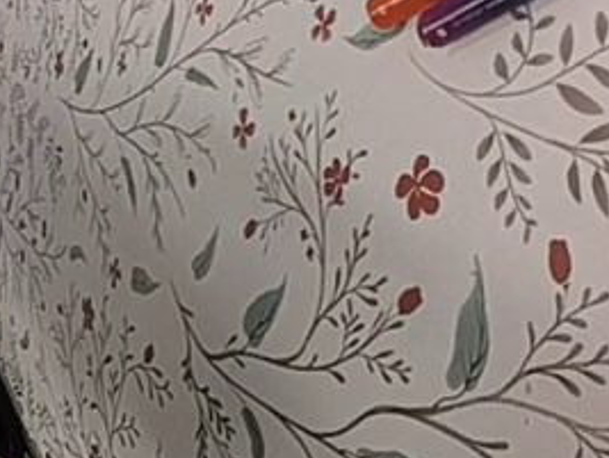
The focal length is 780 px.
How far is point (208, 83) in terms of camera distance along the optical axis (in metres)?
0.298

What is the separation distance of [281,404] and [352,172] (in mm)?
80

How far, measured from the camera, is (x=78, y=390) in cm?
41.3

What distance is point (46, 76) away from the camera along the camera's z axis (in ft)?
1.590

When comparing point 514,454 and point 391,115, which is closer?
point 514,454

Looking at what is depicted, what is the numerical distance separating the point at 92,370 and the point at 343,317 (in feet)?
0.712

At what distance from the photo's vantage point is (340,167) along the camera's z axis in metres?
0.228

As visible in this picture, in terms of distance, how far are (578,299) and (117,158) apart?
264 mm

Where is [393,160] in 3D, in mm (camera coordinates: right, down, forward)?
(24, -18, 210)

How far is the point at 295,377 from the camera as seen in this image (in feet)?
0.797

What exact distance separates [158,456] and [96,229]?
0.130 meters

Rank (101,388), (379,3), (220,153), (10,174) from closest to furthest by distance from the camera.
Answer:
1. (379,3)
2. (220,153)
3. (101,388)
4. (10,174)

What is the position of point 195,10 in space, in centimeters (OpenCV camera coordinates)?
(-4.3, -9.0, 30.9)

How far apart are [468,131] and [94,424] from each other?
0.930 ft

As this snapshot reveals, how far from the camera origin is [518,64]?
0.570 ft

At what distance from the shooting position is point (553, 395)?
6.38 inches

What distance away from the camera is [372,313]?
21.4 cm

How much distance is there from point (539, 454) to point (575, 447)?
0.41 inches

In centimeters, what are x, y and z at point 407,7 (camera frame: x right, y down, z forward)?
(2.7, -5.7, 19.5)

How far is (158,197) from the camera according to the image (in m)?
0.333

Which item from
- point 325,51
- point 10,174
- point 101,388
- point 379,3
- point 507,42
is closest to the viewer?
point 507,42

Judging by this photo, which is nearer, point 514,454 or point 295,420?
point 514,454

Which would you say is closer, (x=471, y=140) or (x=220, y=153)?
(x=471, y=140)
